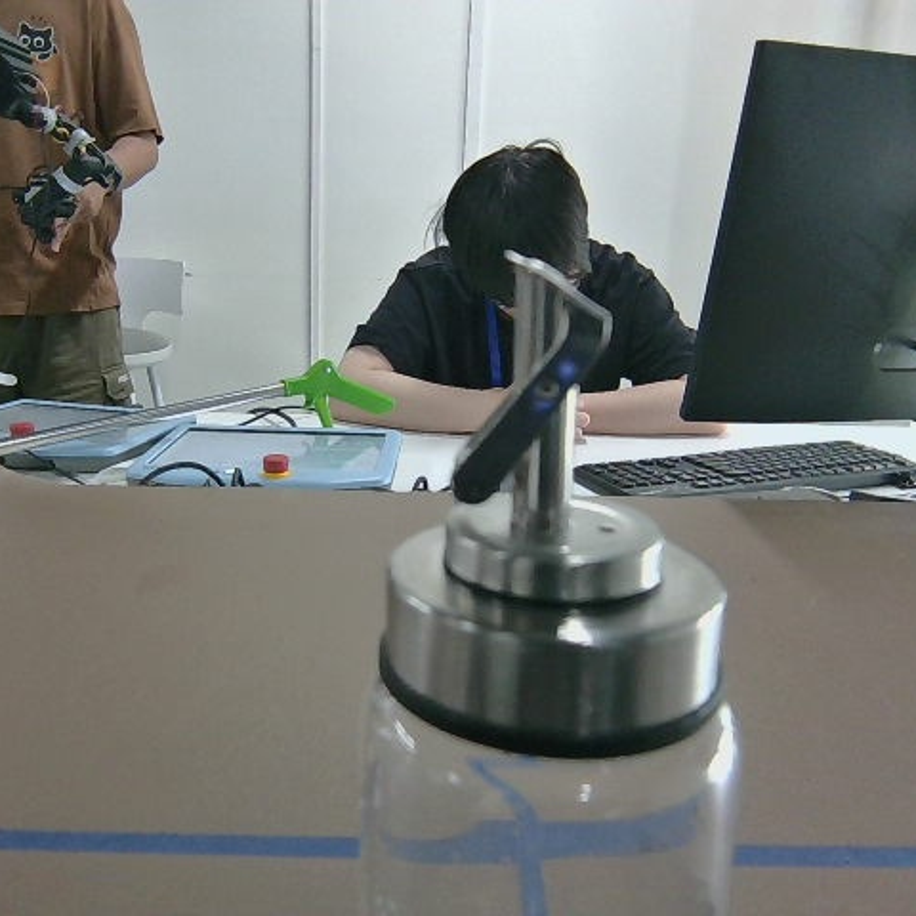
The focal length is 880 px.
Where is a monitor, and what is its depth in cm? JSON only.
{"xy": [855, 268], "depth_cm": 76.8}
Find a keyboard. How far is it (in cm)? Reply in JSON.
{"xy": [825, 466], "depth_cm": 109.3}
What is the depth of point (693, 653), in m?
0.119
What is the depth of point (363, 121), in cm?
242.2
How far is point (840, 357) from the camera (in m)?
0.800
